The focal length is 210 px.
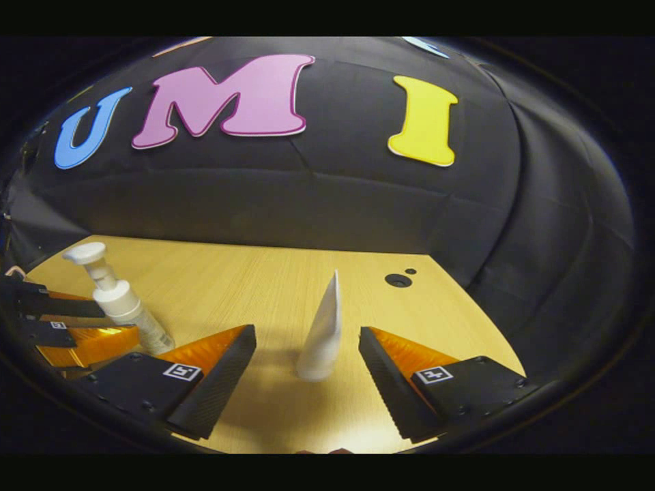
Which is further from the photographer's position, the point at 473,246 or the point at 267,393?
the point at 473,246

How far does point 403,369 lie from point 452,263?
0.66m

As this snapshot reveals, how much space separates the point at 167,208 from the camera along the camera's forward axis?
410 mm

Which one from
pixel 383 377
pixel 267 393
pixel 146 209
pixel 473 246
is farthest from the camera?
pixel 473 246

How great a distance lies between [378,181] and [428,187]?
0.462ft

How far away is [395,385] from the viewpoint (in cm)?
7.0

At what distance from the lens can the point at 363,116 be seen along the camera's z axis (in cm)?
34.6

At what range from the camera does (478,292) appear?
60.0 centimetres

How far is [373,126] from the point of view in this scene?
36.0 centimetres

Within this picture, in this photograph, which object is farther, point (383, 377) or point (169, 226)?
point (169, 226)

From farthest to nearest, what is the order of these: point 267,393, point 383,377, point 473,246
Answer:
point 473,246 → point 267,393 → point 383,377

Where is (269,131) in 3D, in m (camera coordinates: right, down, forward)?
(-0.109, -0.271, 0.348)

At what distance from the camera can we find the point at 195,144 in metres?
0.33

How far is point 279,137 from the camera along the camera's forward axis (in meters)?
0.36

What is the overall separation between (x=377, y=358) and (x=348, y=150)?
1.392 feet

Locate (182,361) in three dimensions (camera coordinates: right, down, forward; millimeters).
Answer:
(-74, 67, 68)

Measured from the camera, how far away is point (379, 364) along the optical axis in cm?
9.7

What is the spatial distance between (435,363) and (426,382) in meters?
0.03

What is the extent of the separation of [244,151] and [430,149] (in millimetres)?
427

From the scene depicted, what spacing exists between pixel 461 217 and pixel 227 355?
0.65 m

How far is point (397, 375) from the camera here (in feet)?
0.25

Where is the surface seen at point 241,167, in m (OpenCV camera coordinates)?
(-0.181, -0.198, 0.390)

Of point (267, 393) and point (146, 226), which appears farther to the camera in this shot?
point (146, 226)
